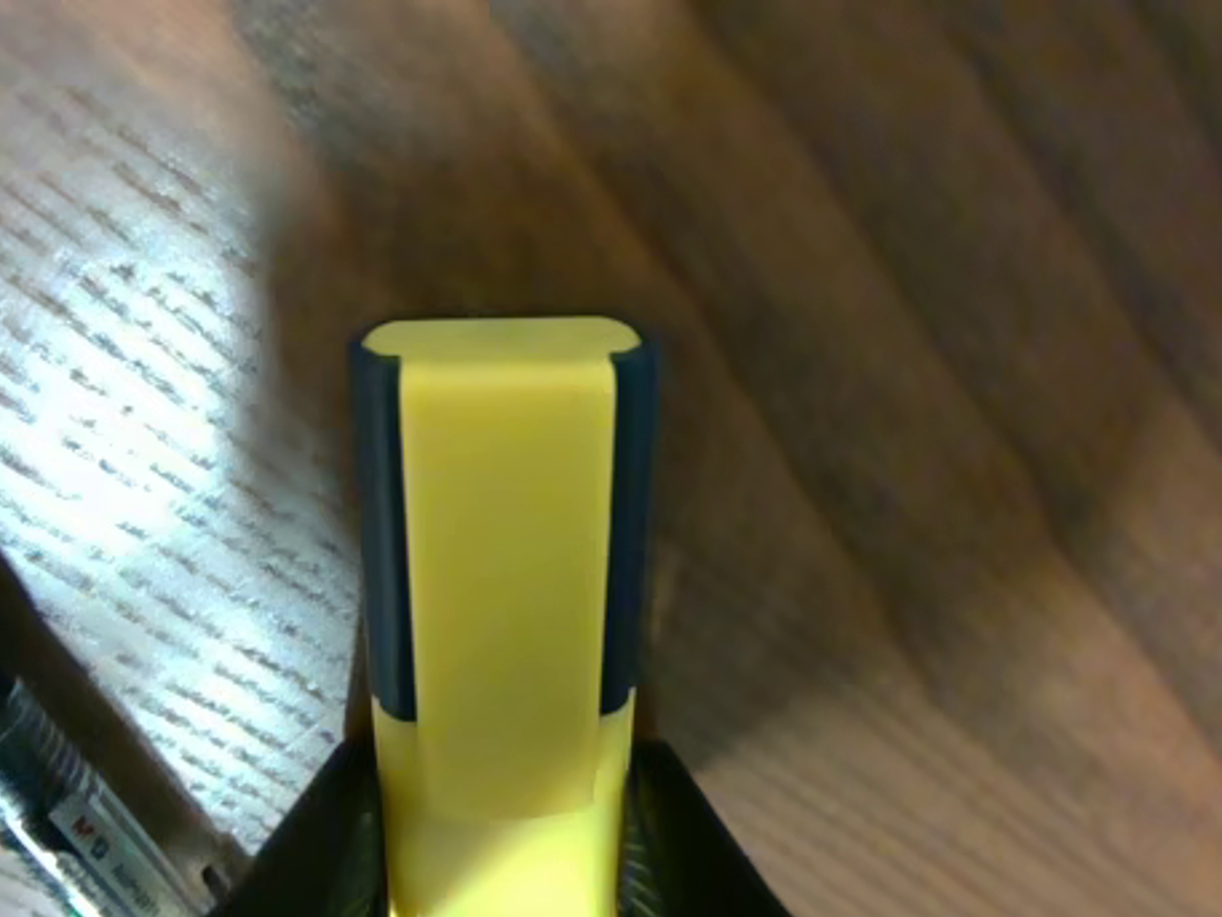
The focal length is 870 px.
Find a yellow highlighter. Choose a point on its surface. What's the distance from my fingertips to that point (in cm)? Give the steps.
Where the fingertips would meet: pixel (487, 789), depth ≈ 9.5 cm
Yellow highlighter: pixel (504, 405), depth ≈ 6.5 cm
Forward = object depth − fingertip depth = 6.5 − 9.5 = -3.0 cm
Right of the fingertips ≈ 0.2 cm
Down from the fingertips ≈ -3.9 cm
Straight-line distance = √(forward² + right² + down²) = √((-3.0)² + 0.2² + (-3.9)²) = 4.9 cm
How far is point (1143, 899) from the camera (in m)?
0.112
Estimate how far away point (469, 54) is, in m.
0.066
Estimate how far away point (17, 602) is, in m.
0.084
